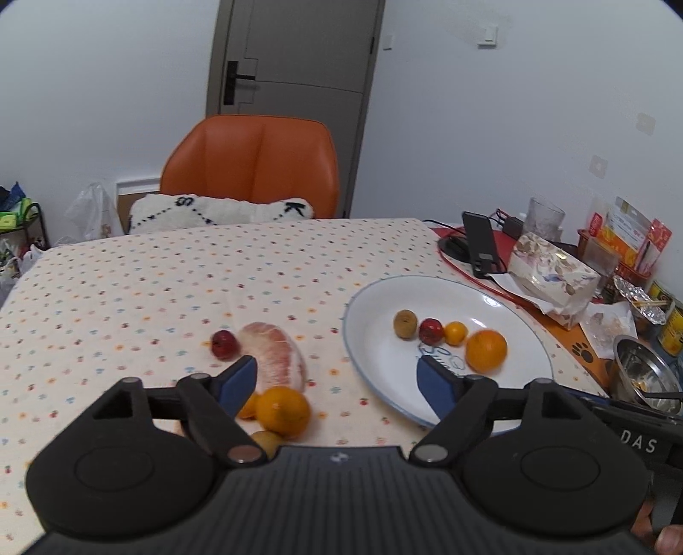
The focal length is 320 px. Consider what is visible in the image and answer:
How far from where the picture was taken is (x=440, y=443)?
2.51 inches

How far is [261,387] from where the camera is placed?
0.24 meters

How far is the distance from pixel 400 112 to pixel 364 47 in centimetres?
50.9

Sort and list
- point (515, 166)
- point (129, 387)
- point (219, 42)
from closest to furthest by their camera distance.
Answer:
point (129, 387)
point (515, 166)
point (219, 42)

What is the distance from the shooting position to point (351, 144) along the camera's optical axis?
1731 mm

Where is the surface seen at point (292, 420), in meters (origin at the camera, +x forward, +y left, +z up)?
(0.192, 0.030, -0.088)

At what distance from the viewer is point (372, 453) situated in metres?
0.06

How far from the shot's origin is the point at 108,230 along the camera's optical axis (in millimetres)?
1229

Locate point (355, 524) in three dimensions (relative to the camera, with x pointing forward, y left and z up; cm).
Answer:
(4.1, -0.3, -3.9)

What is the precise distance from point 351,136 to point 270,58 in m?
0.66

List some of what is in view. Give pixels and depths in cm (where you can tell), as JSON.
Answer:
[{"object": "white plate", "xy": [529, 337], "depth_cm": 28.7}, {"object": "big orange", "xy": [485, 350], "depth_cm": 26.9}, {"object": "kiwi", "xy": [267, 442]}, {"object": "small tangerine", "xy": [455, 333], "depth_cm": 30.2}, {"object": "orange chair", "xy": [252, 165], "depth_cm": 77.6}, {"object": "small red fruit", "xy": [430, 330], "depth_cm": 29.6}]

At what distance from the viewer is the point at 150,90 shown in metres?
1.13

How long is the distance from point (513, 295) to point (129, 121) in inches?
67.46

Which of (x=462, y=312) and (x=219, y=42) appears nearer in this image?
(x=462, y=312)

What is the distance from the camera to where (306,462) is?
0.187ft

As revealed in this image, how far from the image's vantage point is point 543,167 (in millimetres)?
765

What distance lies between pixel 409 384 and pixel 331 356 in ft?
0.24

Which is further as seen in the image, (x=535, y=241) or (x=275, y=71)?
(x=275, y=71)
